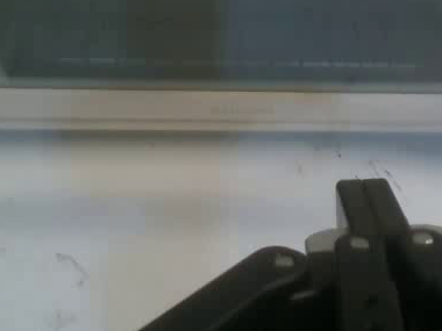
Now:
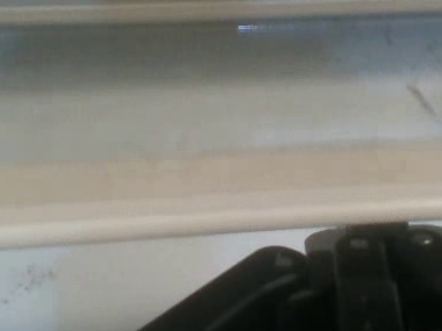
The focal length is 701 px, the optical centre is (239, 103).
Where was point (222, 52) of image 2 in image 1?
[213, 156]
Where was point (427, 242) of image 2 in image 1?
on the gripper
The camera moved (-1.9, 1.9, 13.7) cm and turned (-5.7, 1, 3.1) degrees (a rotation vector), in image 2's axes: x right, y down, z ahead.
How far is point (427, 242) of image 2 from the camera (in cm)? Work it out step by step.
Match in image 1: it moves with the camera, so can't triangulate
Estimated depth ≈ 13.9 cm
